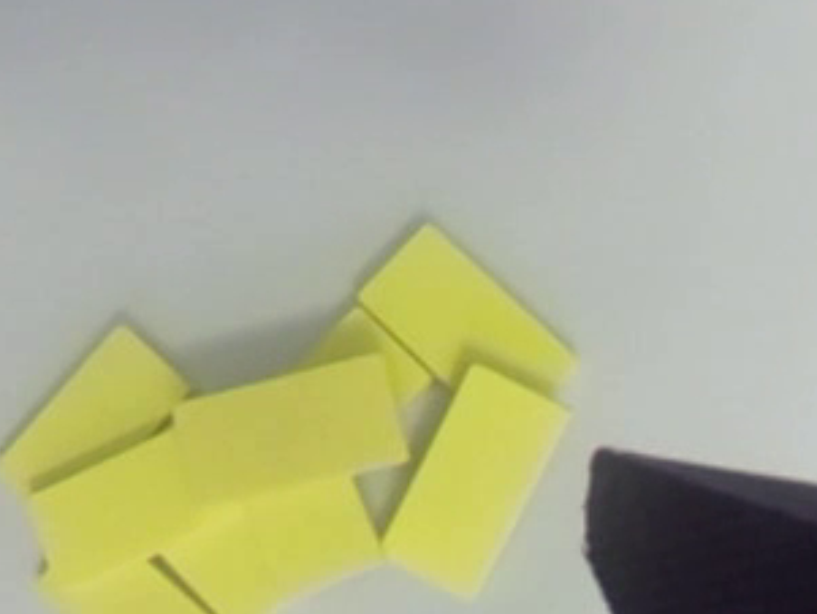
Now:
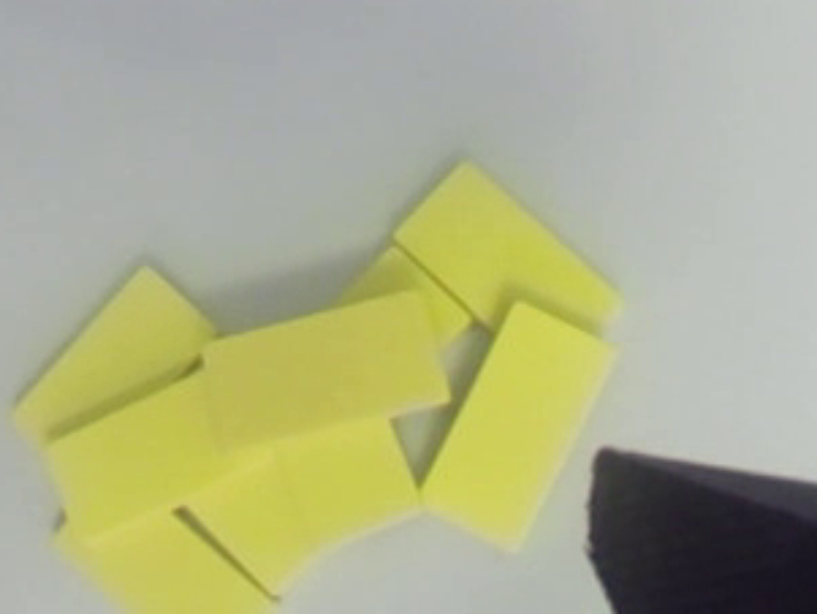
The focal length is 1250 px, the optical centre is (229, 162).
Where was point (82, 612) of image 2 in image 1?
out of view
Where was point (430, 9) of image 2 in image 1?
[395, 68]
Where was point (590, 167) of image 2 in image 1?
[549, 226]
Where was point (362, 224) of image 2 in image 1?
[328, 285]
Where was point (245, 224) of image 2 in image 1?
[216, 280]
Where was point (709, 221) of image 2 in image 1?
[665, 279]
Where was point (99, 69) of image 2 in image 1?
[75, 126]
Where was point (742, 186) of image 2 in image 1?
[698, 244]
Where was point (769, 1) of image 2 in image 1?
[730, 58]
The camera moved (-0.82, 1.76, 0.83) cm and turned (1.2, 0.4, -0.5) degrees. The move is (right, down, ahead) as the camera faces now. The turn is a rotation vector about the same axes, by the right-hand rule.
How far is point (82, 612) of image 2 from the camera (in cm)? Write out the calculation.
Match in image 1: out of view, so can't triangulate
Depth ≈ 23.4 cm
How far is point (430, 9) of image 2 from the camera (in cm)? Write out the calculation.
Match in image 1: (395, 68)
Lens distortion: small
Corrected for the turn = (395, 68) rotated by (-1.2, -0.4, 0.5) degrees = (387, 96)
Parallax in y = 96 - 9 = 87 px
Pixels from centre = 96 - 162 = -66 px
Depth = (focal length × move down - pixels from centre × move ahead) / parallax = (1250 × 1.76 - (-66) × 0.83) / 87 = (2200 - (-54.78)) / 87 = 2254.78 / 87 = 25.9 cm
